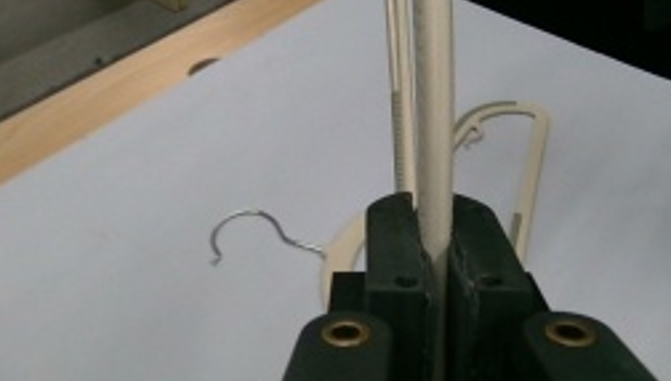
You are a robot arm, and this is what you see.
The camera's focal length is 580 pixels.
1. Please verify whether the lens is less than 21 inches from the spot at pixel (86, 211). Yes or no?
Yes.
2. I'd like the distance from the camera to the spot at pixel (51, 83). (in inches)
58.9 inches.
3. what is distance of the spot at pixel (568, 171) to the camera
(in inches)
17.4 inches.
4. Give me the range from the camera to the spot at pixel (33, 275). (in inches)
14.8 inches.
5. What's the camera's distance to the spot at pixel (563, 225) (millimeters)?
405 millimeters.
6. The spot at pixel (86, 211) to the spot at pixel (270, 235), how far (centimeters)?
13.3 centimeters.
